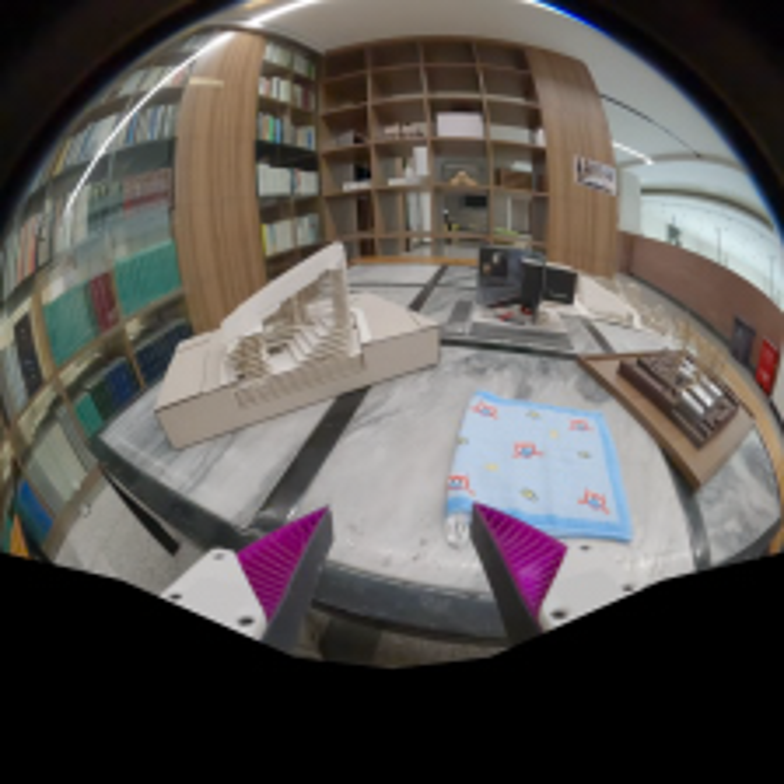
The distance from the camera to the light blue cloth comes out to 36 centimeters.
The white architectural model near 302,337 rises 22 centimeters from the table.
